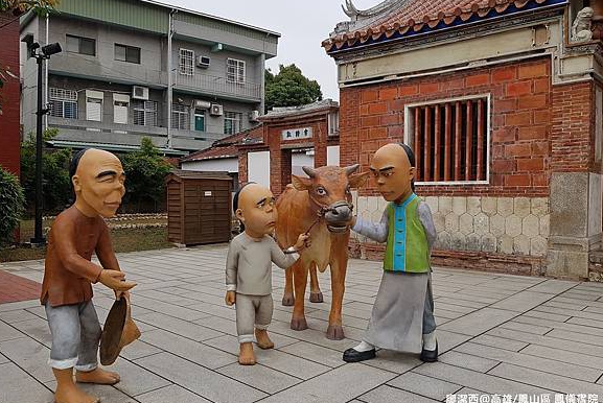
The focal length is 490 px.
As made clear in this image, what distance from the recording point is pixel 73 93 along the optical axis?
76.0ft

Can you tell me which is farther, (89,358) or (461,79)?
(461,79)

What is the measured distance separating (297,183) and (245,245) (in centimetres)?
74

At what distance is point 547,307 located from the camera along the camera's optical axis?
19.6 feet

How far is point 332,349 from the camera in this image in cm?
434

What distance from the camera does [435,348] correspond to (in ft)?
13.3

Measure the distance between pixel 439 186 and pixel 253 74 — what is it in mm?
21849

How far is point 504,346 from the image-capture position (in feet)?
14.6

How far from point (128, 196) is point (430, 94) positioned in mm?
15943

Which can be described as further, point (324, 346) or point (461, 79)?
point (461, 79)

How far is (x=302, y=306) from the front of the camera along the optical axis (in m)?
4.95

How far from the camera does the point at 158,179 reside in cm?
2178

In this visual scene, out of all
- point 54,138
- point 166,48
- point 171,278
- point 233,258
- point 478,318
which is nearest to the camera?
point 233,258

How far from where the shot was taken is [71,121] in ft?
74.8

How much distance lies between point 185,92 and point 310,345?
2372cm

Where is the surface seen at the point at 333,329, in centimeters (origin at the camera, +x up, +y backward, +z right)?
(-119, -460, 30)

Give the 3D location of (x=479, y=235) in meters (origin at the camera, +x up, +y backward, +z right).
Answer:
(-0.60, -8.72, 3.13)

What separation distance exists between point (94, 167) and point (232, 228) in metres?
11.6

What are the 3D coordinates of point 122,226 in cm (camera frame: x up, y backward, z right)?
(-78, -1563, -566)

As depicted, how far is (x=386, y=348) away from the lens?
4017mm

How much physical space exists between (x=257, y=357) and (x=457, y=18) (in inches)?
280

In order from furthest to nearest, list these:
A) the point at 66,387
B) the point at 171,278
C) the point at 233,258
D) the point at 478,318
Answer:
the point at 171,278, the point at 478,318, the point at 233,258, the point at 66,387

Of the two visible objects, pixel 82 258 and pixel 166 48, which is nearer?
pixel 82 258
